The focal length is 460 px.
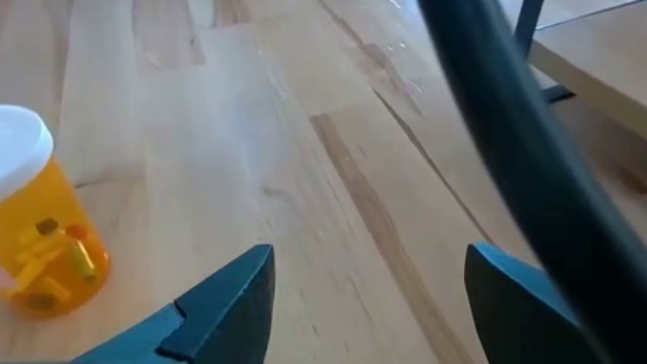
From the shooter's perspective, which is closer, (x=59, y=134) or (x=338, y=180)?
(x=338, y=180)

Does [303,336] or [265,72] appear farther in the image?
[265,72]

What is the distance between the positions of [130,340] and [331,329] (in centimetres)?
10.9

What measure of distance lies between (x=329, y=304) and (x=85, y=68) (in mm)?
238

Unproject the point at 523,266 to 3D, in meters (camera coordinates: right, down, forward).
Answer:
(0.041, 0.017, 0.091)

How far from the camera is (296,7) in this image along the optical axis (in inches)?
14.25

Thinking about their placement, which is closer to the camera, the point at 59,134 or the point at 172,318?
the point at 172,318

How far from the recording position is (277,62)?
11.88 inches

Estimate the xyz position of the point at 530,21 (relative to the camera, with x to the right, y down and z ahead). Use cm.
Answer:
(10.0, -7.7, 22.0)

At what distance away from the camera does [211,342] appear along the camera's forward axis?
2.51 inches

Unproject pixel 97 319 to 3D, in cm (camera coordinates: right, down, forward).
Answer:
(-8.4, 5.1, 17.1)

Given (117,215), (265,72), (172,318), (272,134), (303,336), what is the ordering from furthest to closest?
(265,72) → (272,134) → (117,215) → (303,336) → (172,318)

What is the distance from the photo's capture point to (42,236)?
154 millimetres

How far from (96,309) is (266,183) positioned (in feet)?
0.29

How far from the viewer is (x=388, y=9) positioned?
35.5 cm

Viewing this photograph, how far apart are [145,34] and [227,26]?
0.06 m

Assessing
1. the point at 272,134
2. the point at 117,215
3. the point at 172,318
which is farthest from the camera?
the point at 272,134

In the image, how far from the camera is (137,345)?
62 mm

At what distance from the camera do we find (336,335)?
0.533 ft

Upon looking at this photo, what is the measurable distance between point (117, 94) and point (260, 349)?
237 millimetres

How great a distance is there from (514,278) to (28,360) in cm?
16.4

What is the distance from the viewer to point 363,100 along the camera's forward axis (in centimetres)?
26.8

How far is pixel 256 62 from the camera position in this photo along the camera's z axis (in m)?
0.30
